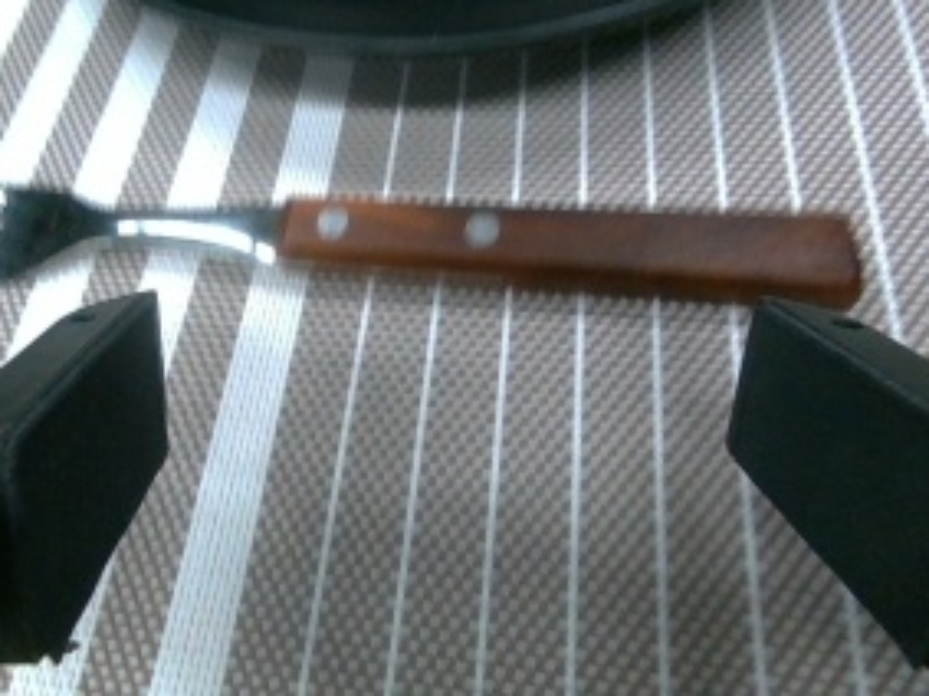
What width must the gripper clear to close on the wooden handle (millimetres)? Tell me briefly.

In reality, the wooden handle is 13 millimeters wide.

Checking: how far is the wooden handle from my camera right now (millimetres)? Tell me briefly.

Relative to the camera, the wooden handle sits at a depth of 118 millimeters.

